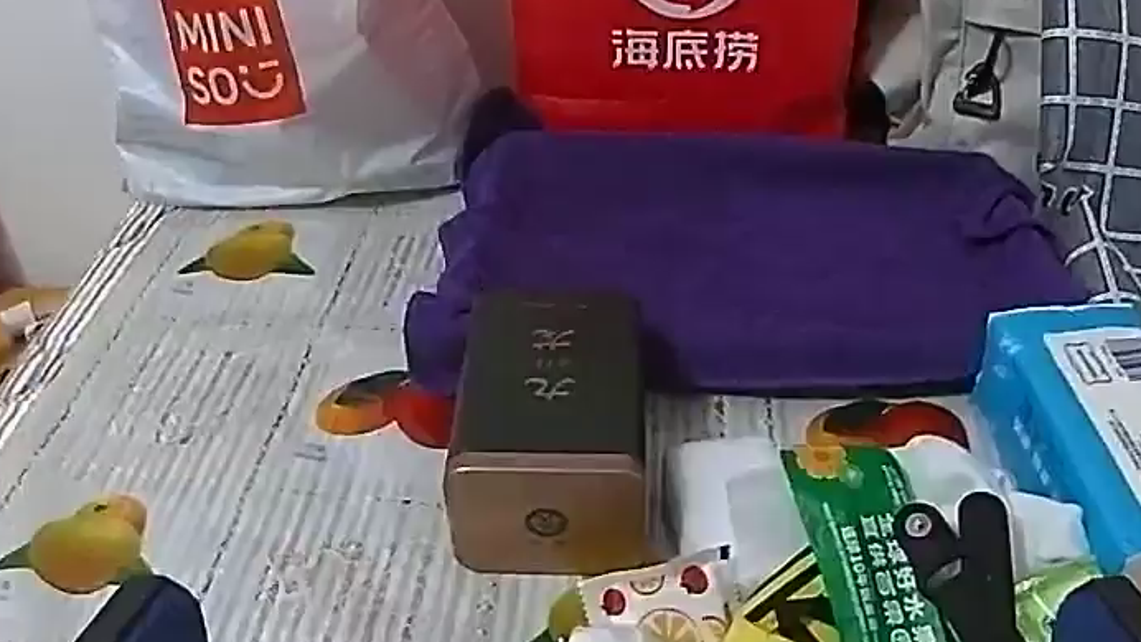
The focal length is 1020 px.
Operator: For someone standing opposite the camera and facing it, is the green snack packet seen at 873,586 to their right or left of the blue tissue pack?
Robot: right
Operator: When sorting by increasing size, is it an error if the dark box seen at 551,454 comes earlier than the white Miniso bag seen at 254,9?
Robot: no
